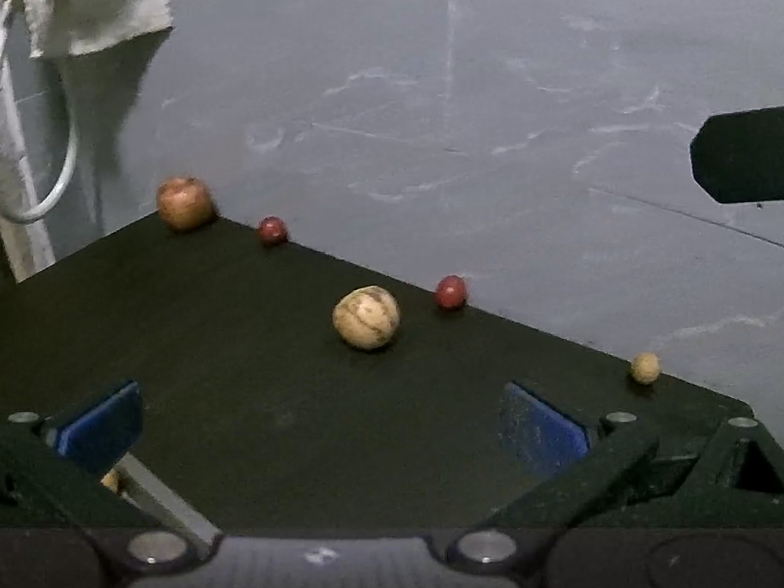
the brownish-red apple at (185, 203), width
That'd be about 66 mm.

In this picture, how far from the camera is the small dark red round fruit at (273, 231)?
Roughly 605 mm.

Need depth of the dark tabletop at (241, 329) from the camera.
About 492 mm.

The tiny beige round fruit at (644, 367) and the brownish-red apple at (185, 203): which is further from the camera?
The brownish-red apple is further away.

